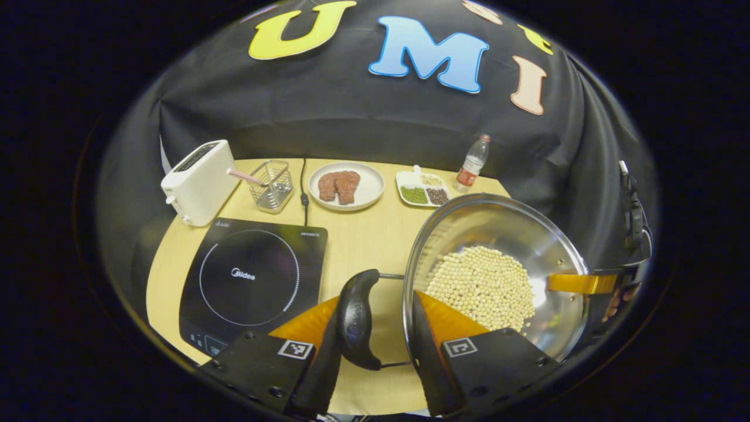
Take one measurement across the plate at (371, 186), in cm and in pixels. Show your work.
Real size ≈ 16.6 cm
Edge pixels: (308, 186), (384, 186)
Apparent size = 384 - 308 = 76 px
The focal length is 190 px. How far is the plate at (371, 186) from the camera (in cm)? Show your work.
Depth = focal length * real size / apparent size = 190 * 16.6 / 76 = 41.5 cm
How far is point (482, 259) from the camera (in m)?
0.21
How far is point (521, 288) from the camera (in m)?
0.18
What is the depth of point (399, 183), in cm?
42.3
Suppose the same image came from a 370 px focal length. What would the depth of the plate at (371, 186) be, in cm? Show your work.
Depth = focal length * real size / apparent size = 370 * 16.6 / 76 = 80.8 cm
